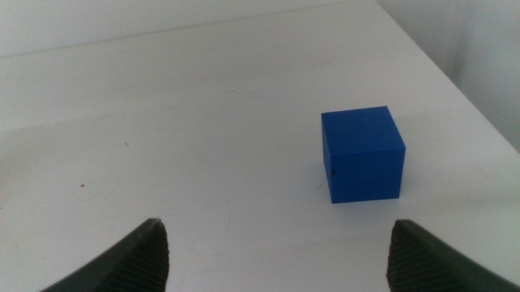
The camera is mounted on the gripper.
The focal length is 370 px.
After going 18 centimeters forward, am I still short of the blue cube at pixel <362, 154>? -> No
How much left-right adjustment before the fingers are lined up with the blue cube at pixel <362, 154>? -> 6.2 centimeters to the right
